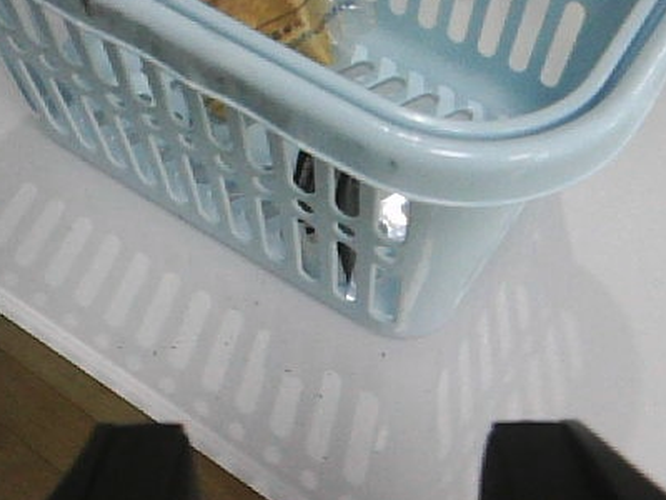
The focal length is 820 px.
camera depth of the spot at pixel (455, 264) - 0.313 meters
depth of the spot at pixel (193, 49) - 0.238 meters
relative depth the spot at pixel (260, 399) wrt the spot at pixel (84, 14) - 0.122 meters
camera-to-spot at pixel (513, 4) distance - 0.420 meters
